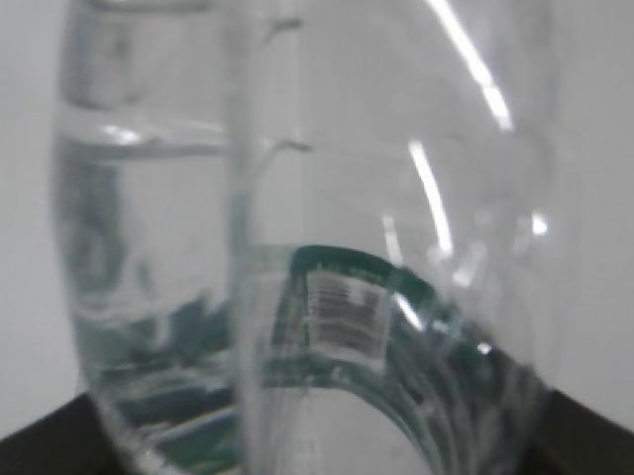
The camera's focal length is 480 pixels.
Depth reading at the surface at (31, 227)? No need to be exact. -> approximately 38 centimeters
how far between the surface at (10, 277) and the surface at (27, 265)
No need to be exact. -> approximately 2 centimeters
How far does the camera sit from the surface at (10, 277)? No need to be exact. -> approximately 35 centimeters
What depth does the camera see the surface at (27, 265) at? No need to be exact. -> approximately 37 centimeters
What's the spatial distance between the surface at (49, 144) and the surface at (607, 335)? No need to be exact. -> approximately 43 centimeters
